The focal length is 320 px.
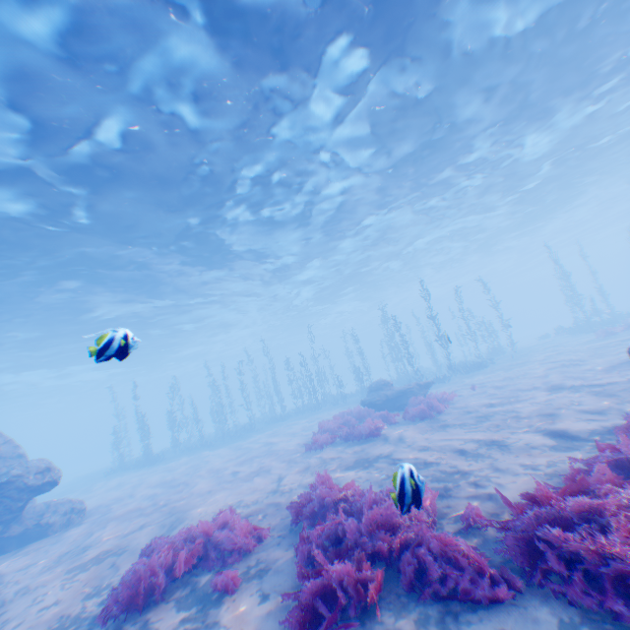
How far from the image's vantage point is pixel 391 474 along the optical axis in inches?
308

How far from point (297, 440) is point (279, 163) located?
1392 centimetres

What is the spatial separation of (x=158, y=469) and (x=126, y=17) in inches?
947

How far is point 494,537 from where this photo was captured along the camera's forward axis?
434 centimetres

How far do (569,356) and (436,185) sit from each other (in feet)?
42.7

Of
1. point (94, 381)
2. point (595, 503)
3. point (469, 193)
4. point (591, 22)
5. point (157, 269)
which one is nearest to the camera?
point (595, 503)

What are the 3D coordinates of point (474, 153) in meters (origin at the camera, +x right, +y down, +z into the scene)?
(9.48, -9.60, 18.67)

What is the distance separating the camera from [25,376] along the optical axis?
120 feet

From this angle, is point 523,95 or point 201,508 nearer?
point 201,508

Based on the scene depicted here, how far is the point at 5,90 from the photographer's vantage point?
28.6 feet

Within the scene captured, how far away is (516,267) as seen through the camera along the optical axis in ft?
209

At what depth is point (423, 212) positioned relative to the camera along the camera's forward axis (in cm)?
2467

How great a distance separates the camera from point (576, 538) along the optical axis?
3215 millimetres

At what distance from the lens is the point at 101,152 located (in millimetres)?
11430

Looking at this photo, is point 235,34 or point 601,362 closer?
point 235,34

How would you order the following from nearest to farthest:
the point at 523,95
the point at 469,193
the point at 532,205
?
the point at 523,95 → the point at 469,193 → the point at 532,205

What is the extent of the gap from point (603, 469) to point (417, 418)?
9.21m

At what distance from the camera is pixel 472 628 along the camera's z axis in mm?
3111

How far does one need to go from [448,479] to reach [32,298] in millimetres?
25126

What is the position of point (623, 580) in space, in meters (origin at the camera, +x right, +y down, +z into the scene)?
(2.83, 2.43, 2.89)

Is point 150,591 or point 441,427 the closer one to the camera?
point 150,591

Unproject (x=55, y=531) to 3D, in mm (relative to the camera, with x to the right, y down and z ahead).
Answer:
(-10151, 8456, 12328)

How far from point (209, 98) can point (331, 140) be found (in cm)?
562
